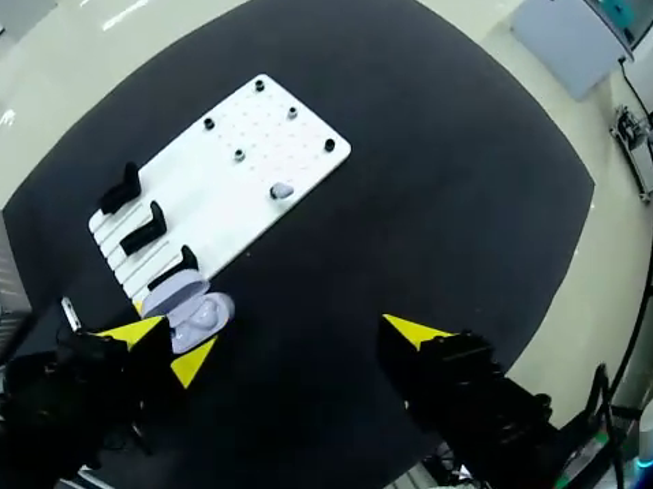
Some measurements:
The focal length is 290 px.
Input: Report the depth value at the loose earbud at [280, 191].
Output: I'd say 10.4 in.
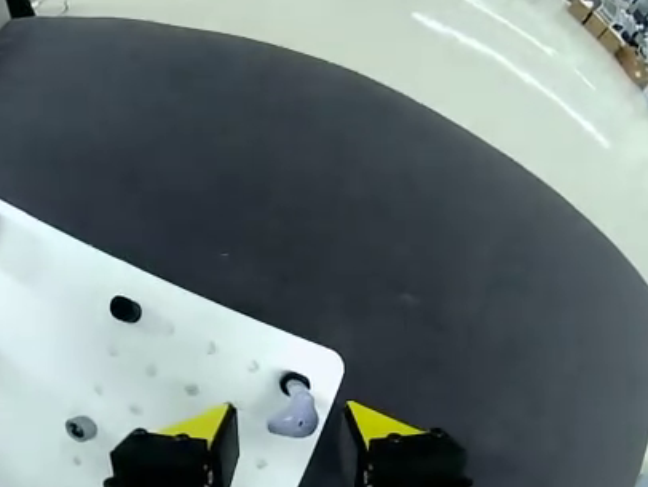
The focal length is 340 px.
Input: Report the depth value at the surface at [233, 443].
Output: I'd say 3.9 in.
